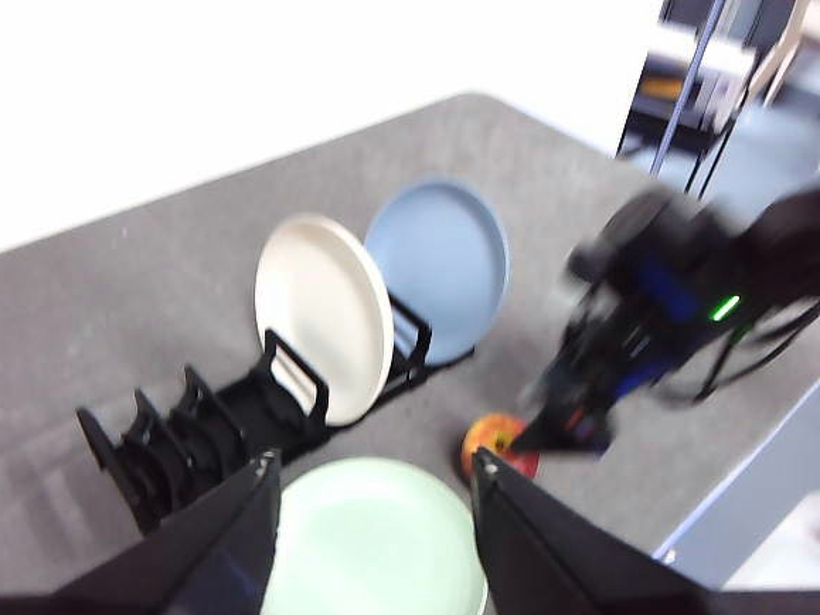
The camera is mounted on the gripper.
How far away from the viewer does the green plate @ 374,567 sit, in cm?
Around 54.8 centimeters.
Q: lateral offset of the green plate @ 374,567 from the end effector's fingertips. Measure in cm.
0.3 centimeters to the left, more or less.
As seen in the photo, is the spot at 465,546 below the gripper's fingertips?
Yes.
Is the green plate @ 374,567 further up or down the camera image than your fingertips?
The green plate @ 374,567 is further down in the camera image.
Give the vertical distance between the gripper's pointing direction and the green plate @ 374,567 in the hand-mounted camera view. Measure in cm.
Moving 30.1 centimeters down aligns it.
